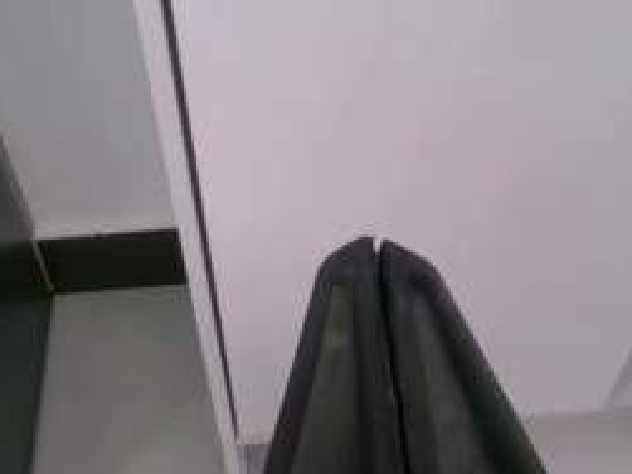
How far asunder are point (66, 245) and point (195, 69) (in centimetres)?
41.8

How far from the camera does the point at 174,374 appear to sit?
64.1cm

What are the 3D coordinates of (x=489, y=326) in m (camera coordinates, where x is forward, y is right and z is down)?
(0.405, 0.086, 0.045)

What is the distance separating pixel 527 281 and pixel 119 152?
0.34 meters

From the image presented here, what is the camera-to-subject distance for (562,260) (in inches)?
14.77

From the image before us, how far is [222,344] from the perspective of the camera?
40.8 centimetres

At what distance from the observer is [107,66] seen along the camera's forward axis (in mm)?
561

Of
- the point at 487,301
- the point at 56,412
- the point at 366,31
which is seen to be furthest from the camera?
the point at 56,412

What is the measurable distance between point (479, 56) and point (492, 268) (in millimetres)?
115

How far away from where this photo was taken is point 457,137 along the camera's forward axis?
0.32 meters

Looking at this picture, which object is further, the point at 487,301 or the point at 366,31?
the point at 487,301

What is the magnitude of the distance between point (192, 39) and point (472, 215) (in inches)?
5.52

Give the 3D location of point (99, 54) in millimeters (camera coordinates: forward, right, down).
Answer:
(553, -143, -119)

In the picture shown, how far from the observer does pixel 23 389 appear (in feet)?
1.92

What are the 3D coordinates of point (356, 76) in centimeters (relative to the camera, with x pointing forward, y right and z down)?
(29.2, 1.4, -5.5)

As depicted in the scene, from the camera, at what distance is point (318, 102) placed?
29.9 cm

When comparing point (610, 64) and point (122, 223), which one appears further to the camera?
point (122, 223)

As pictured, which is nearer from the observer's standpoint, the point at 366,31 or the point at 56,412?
the point at 366,31

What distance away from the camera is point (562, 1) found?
0.915ft

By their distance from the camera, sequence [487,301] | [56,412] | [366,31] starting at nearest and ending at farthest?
[366,31], [487,301], [56,412]

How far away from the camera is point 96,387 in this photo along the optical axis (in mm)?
634

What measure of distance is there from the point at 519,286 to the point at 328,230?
101 millimetres

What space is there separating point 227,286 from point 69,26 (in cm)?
26.1
